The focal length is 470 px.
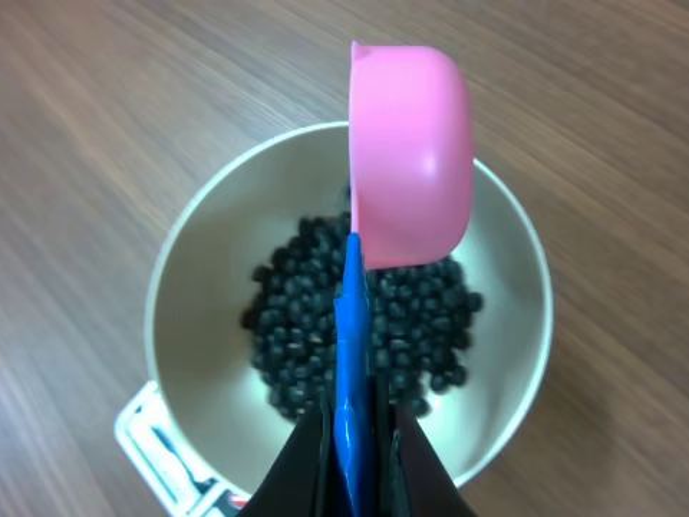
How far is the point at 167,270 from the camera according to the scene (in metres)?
0.214

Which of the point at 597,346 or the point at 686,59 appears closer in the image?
the point at 597,346

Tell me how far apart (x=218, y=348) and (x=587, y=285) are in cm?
21.3

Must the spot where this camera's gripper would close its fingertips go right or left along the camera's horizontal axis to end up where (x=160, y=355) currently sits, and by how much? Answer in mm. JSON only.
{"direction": "left", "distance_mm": 82}

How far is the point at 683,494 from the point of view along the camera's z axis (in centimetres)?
22.8

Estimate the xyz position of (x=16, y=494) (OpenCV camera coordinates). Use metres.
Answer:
(-0.207, 0.150, 0.300)

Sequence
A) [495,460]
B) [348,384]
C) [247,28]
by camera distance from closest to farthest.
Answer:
[348,384], [495,460], [247,28]

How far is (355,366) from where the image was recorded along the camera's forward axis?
83 millimetres

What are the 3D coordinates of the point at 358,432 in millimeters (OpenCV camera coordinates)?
(2, 29, 77)

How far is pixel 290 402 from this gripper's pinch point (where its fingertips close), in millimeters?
151

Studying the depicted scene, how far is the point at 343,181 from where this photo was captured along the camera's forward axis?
0.255 metres

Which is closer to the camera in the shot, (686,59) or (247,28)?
(686,59)

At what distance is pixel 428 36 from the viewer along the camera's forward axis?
13.93 inches

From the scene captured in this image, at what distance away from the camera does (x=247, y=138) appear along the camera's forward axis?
0.354m

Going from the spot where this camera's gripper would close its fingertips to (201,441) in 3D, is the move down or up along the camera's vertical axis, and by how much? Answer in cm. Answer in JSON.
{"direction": "down", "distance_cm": 3.8}

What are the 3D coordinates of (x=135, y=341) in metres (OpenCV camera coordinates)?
(-0.140, 0.056, 0.318)

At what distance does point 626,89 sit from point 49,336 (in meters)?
0.435

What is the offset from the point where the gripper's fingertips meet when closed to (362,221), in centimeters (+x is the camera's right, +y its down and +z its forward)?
(0.2, -4.5, 3.8)

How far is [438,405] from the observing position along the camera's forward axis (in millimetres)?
226

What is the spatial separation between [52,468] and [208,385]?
0.545 ft

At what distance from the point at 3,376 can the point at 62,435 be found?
0.067m

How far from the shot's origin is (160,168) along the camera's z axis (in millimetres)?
362

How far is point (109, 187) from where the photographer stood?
1.201ft

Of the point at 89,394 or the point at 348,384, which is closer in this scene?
the point at 348,384

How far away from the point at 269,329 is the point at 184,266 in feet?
0.186

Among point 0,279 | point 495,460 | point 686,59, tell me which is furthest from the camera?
point 0,279

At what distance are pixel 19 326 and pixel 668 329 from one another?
42.5 centimetres
